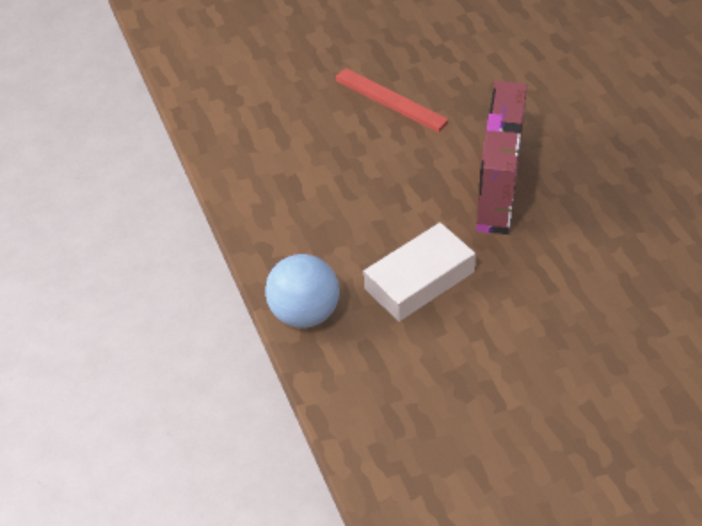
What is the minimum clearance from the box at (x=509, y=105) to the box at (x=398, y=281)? about 4 centimetres
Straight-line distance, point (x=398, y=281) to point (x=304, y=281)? about 9 centimetres
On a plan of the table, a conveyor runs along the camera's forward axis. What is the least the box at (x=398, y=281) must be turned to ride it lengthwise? about 56 deg
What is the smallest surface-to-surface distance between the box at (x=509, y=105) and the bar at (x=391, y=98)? about 6 centimetres
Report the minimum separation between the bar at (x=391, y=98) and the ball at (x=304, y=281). about 24 centimetres
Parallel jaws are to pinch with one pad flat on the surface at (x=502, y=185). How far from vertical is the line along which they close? about 90 deg
